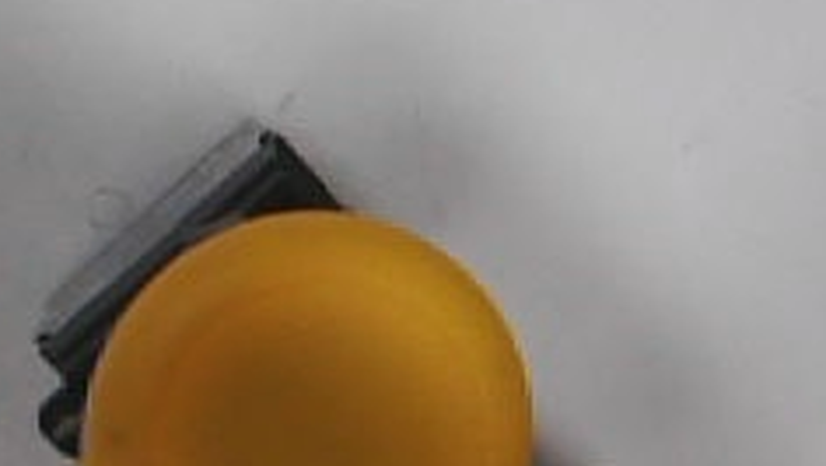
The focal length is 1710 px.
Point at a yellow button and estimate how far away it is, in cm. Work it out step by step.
Pixel: (309, 401)
Opposite edges: (85, 437), (530, 437)
Apparent size = 530 - 85 = 445 px
True size: about 3.9 cm
Distance = focal length * true size / apparent size = 1710 * 3.9 / 445 = 15.0 cm
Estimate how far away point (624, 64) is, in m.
0.230
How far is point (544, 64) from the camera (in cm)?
22.7
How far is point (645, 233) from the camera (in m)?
0.231
